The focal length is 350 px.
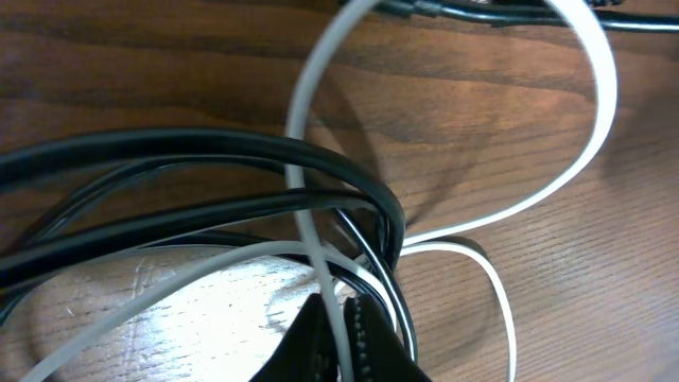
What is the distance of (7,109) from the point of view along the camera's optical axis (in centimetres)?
7.4

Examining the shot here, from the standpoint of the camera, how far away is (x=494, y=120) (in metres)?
0.12

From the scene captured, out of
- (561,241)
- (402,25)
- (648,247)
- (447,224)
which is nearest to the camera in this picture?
(402,25)

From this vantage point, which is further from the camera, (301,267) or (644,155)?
(644,155)

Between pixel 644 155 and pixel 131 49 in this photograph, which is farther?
pixel 644 155

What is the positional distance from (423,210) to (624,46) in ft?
0.34

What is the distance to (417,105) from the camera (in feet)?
0.36

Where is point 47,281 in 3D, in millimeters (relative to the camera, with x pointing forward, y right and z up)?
(87, -75, -23)

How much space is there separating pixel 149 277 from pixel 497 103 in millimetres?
123

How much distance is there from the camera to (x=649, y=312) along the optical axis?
20.7cm

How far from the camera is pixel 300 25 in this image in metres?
0.09

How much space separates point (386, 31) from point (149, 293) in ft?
0.33

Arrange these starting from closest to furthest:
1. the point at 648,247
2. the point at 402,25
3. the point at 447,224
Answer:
the point at 402,25
the point at 447,224
the point at 648,247

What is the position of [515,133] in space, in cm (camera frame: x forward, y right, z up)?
(12.6, 6.4, 2.2)

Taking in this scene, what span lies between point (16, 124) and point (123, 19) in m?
0.03

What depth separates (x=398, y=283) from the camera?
0.422ft

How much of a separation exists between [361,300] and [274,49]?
0.07m

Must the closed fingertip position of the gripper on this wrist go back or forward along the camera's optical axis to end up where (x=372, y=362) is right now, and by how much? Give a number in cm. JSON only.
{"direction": "back", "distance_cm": 3.6}

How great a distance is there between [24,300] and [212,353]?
5.1 centimetres

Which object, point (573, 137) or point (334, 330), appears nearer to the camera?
point (334, 330)

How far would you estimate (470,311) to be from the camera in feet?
0.49

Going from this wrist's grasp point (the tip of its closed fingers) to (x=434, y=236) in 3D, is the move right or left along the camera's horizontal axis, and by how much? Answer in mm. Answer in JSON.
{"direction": "right", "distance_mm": 35}

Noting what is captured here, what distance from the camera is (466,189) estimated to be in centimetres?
12.6

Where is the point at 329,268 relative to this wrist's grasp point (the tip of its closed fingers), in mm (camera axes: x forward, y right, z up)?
(15, -3, 9)

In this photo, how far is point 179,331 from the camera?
4.07 inches

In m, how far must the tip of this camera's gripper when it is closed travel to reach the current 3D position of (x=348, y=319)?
0.01

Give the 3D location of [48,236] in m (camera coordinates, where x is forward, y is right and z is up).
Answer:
(0.081, -0.070, -0.011)
